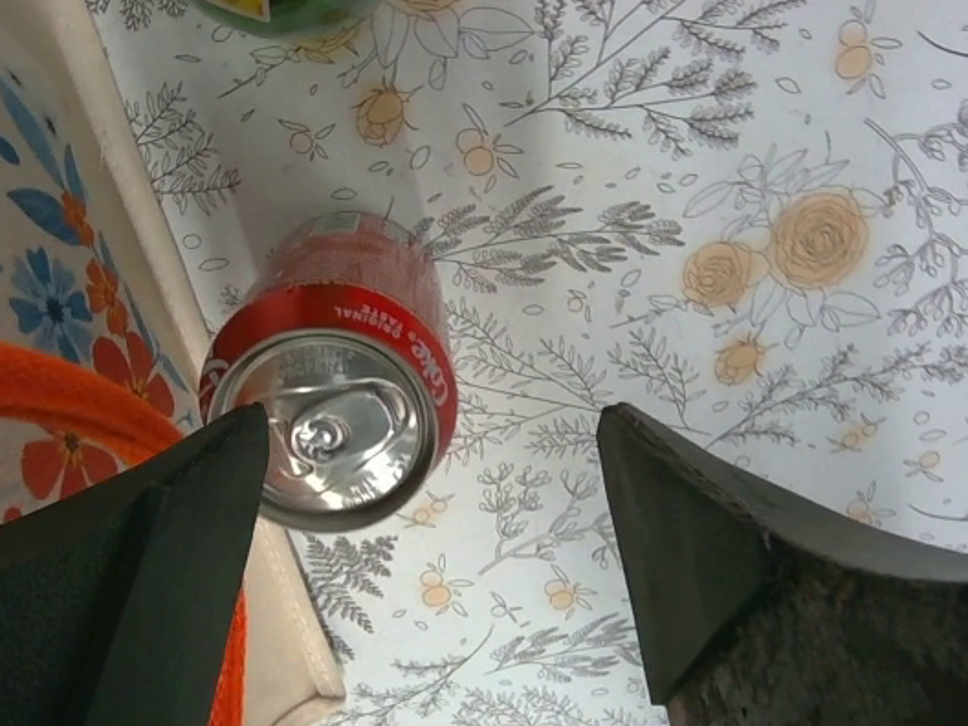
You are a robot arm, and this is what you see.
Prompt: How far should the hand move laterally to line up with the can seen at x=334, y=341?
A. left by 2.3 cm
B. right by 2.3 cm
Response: A

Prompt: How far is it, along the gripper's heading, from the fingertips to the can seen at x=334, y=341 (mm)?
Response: 22 mm.

